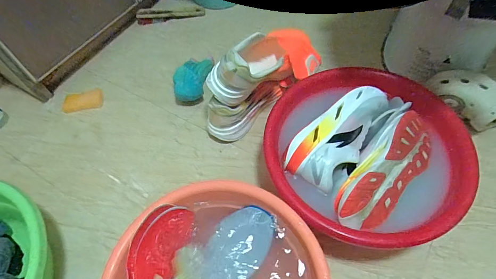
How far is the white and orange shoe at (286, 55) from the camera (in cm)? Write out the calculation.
Edges: (205, 85), (310, 43)
True size parallel to the image plane ≈ 25.1 cm
Size in pixels = √((310 - 205)² + (85 - 43)²) = 113 px
Focal length ≈ 300 px
Depth = focal length × true size / size in pixels = 300 × 25.1 / 113 = 66.6 cm
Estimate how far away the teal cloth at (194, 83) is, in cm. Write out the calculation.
Edges: (192, 59), (192, 102)
True size parallel to the image plane ≈ 11.5 cm
Size in pixels = 102 - 59 = 43 px
Depth = focal length × true size / size in pixels = 300 × 11.5 / 43 = 80.2 cm
